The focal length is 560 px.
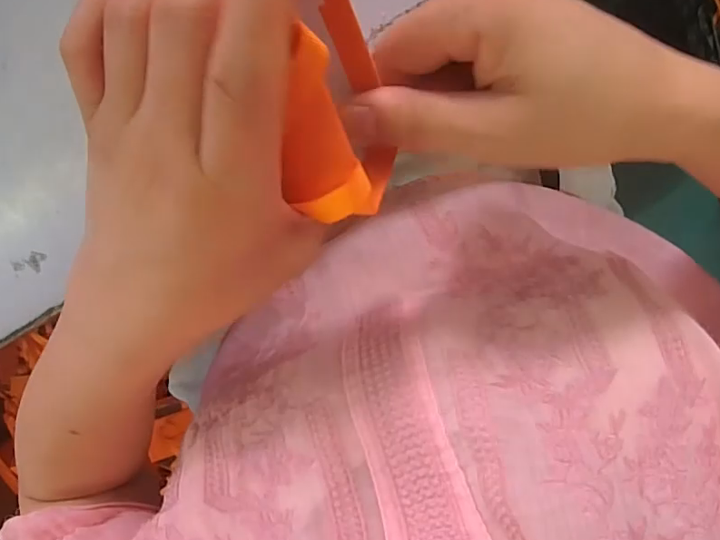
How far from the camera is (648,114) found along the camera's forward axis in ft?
0.533

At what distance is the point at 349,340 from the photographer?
0.869 feet

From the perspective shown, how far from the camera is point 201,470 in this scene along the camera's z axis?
0.788 feet

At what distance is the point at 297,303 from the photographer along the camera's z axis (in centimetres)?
31.5

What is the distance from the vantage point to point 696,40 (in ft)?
1.727

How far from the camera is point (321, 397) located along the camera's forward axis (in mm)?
236

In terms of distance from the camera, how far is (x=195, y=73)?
13.0 cm

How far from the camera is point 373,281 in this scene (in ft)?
0.990

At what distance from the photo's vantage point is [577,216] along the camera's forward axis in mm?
308
